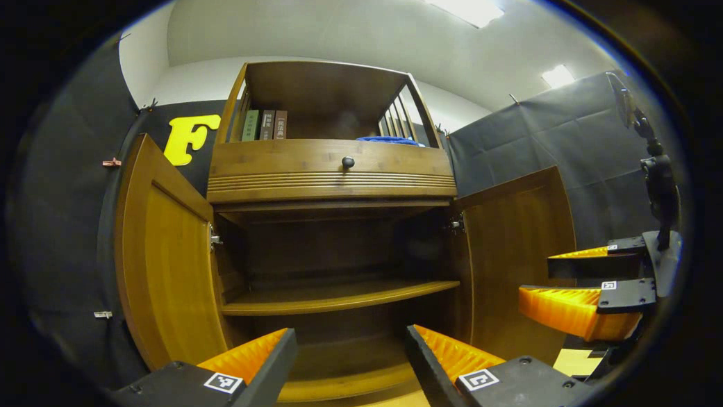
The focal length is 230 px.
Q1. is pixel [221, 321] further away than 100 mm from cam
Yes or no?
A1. Yes.

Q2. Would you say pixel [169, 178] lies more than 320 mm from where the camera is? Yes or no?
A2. No.

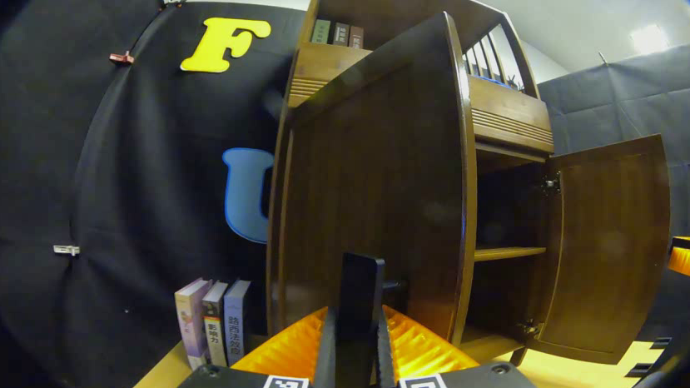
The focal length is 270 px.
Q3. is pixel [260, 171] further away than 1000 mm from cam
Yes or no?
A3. No.

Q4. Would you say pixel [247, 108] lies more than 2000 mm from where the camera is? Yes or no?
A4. No.

